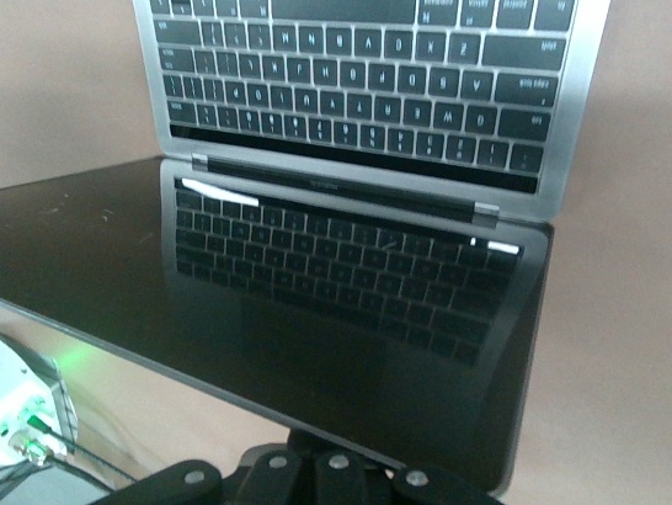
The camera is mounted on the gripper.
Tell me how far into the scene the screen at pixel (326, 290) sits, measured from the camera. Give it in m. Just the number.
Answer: 0.20
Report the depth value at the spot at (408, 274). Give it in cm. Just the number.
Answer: 22
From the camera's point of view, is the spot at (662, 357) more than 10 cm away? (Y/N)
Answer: Y
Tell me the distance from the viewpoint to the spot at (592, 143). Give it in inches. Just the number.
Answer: 10
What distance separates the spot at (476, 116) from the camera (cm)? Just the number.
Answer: 27
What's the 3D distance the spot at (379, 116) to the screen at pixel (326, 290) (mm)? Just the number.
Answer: 136
